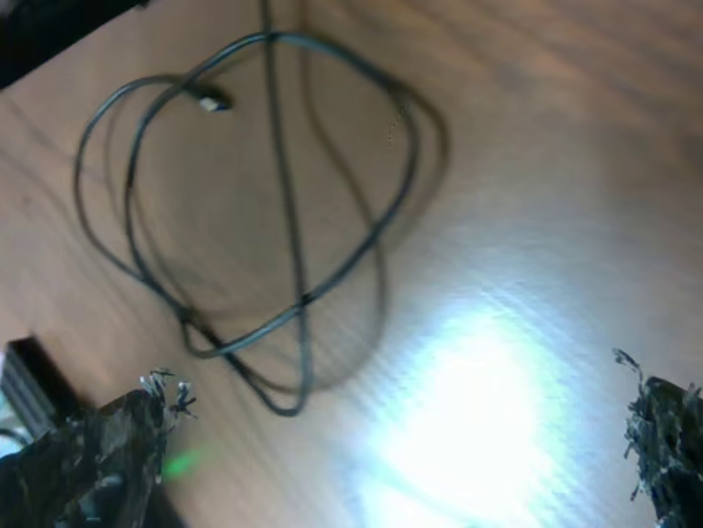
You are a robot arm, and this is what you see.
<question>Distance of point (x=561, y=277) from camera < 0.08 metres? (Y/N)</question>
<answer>N</answer>
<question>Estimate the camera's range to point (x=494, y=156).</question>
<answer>about 20.9 centimetres</answer>
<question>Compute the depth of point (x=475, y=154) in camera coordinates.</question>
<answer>about 21.4 centimetres</answer>
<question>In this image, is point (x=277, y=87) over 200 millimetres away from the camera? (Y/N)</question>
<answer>Y</answer>
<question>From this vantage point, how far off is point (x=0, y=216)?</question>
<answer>about 51.6 centimetres</answer>
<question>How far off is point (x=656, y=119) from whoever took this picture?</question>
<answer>about 17.1 centimetres</answer>
